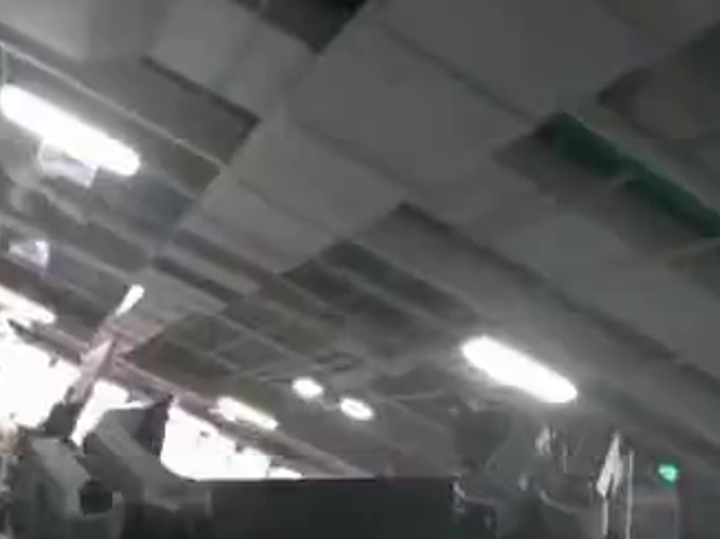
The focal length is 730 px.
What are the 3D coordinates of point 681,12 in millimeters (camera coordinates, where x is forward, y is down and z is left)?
(2890, -988, -1221)

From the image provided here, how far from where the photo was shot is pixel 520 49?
331.1cm

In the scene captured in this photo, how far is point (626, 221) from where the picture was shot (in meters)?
4.726

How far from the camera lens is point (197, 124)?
18.192 feet

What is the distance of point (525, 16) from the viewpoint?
314.4 centimetres

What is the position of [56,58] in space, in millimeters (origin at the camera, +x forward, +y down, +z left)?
(5137, -1566, 2257)

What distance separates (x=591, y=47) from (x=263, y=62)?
93.08 inches

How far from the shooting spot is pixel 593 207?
15.315ft

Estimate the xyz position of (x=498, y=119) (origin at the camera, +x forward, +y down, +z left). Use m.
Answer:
(3.761, -0.759, -0.689)

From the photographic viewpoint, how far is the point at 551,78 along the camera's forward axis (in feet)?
11.160

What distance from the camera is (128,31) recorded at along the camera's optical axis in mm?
4857

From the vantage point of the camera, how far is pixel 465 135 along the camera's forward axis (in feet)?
12.973

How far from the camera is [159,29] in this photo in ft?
16.090
